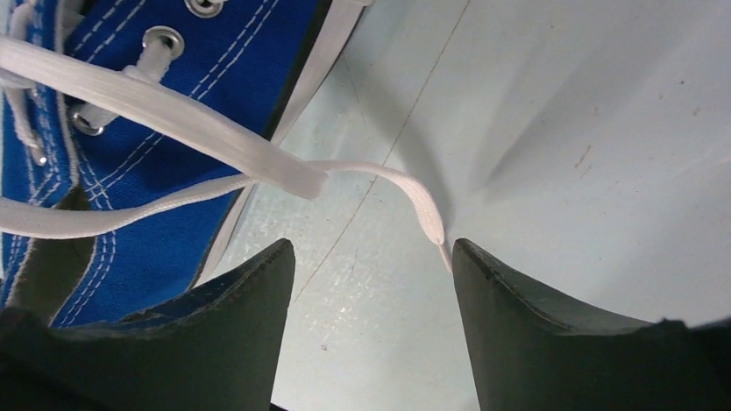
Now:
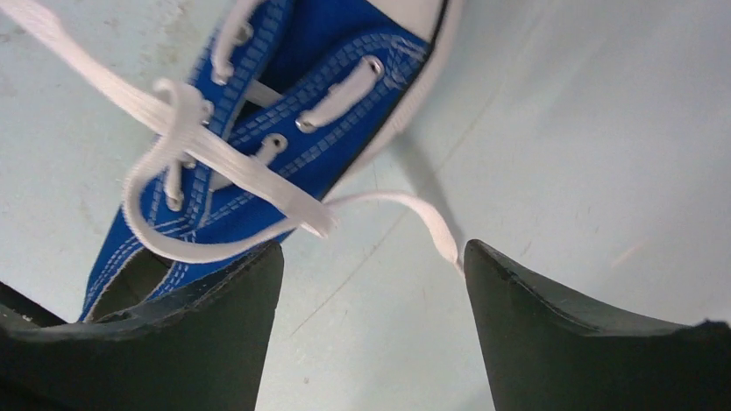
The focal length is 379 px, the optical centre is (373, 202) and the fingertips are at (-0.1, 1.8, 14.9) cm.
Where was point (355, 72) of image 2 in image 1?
out of view
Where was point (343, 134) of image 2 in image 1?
[268, 13]
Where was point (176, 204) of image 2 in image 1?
[40, 155]
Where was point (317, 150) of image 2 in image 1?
[236, 45]
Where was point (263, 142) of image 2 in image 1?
[144, 43]
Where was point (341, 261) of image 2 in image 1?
[333, 206]
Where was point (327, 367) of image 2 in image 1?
[343, 332]
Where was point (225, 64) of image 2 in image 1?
out of view
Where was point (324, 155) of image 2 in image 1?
[251, 53]
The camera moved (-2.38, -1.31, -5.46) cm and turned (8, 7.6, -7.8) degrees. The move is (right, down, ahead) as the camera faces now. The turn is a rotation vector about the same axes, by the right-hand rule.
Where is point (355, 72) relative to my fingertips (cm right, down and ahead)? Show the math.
In image 1: out of view, so can't triangulate
Estimated depth: about 14.6 cm
Right of the camera = (x - centre x) * depth / focal length = (355 - 373) * 14.6 / 379 = -0.7 cm
Down from the camera = (y - centre y) * depth / focal length = (72 - 202) * 14.6 / 379 = -5.0 cm
Offset = (right, down, depth) - fingertips = (-0.7, -5.0, 14.6) - (-0.1, 1.8, 14.9) = (-0.6, -6.8, -0.3) cm
Is that point where the fingertips would close? no
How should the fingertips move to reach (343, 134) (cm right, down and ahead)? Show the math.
In image 1: (268, 13)
Lens distortion: small
Without the rotation = (268, 13) rotated by (-8, -7.6, 7.8) degrees = (243, 54)
Parallax in x = 243 - 343 = -100 px
Pixels from centre = 243 - 373 = -130 px
Depth = (focal length * move right - pixels from centre * move ahead) / parallax = (379 * (-2.38) - (-130) * (-5.46)) / (-100) = (-902.02 - 709.8) / (-100) = -1611.82 / (-100) = 16.1 cm
Right of the camera = (x - centre x) * depth / focal length = (343 - 373) * 16.1 / 379 = -1.3 cm
Down from the camera = (y - centre y) * depth / focal length = (134 - 202) * 16.1 / 379 = -2.9 cm
Offset = (right, down, depth) - fingertips = (-1.3, -2.9, 16.1) - (-0.1, 1.8, 14.9) = (-1.2, -4.7, 1.2) cm
Is that point where the fingertips would close? no
